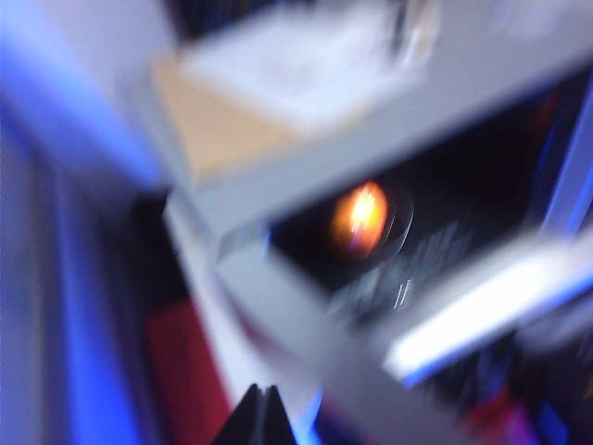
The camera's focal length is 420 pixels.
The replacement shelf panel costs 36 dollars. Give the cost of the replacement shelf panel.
The replacement shelf panel costs 36 dollars.

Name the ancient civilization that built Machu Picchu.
The Inca

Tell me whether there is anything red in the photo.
Yes, there is a red area toward the lower left.

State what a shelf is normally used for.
A shelf is normally used for storing or displaying things.

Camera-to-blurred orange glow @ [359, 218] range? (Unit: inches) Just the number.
18.8

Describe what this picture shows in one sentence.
A very blurry, tilted view shows a gray shelf-like structure with a glowing orange spot in a dark opening, a bright white strip, and blue-lit surfaces around it.

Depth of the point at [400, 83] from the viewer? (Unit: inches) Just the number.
13.3

